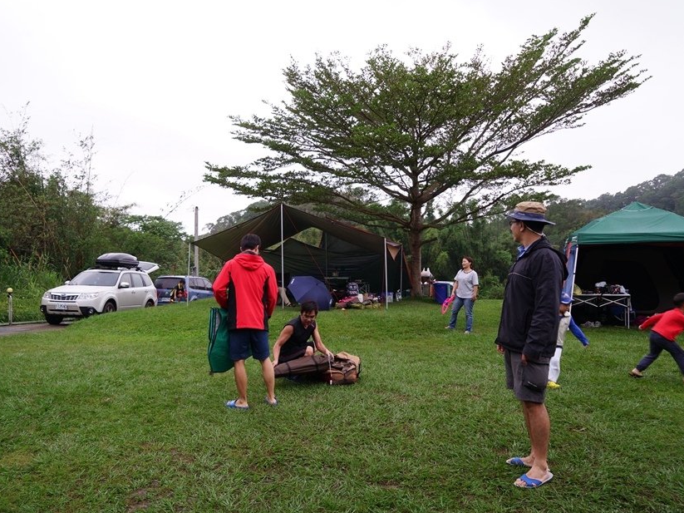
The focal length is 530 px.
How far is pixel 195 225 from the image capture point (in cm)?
2333

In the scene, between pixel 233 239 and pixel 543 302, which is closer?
pixel 543 302

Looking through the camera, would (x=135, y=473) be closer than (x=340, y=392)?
Yes

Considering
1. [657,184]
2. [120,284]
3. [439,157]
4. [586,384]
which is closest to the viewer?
[586,384]

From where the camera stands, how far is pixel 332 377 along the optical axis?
5750 millimetres

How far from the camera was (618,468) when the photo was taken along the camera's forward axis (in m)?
3.59

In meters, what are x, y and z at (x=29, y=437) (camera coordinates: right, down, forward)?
(-2.43, 1.41, 4.01)

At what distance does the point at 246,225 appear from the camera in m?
15.0

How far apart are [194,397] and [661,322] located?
17.3 ft

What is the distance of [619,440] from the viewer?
414cm

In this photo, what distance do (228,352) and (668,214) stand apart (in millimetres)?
11062

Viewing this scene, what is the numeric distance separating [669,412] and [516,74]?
1387cm

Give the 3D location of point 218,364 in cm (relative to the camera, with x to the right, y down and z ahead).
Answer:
(-114, 100, 486)

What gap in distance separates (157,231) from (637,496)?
1409 inches

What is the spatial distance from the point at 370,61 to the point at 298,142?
3470 millimetres

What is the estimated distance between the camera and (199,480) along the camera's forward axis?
3319 millimetres

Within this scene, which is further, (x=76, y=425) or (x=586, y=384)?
(x=586, y=384)

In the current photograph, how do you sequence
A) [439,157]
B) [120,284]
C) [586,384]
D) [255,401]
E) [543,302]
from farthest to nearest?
1. [439,157]
2. [120,284]
3. [586,384]
4. [255,401]
5. [543,302]

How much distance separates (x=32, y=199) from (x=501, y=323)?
20.8 meters

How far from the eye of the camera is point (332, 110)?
54.2ft

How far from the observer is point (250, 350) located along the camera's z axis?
15.9ft

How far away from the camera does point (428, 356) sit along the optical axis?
26.1ft

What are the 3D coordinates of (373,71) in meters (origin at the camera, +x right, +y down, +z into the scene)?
(0.99, -5.87, 17.00)
